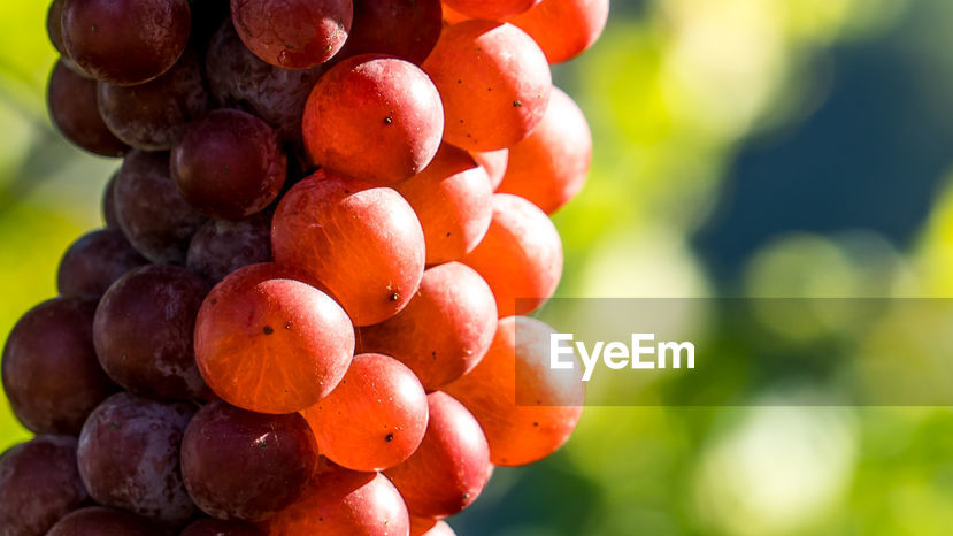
Q1. Check whether the red grape near x=271, y=339 measures more than 0.03 m from side to side. (Y/N)
A1. N

Q2. Report the depth value at the red grape near x=271, y=339. In metres, please. Answer in a sentence.
A2. As far as I can tell, the red grape near x=271, y=339 is 0.216 m from the camera.

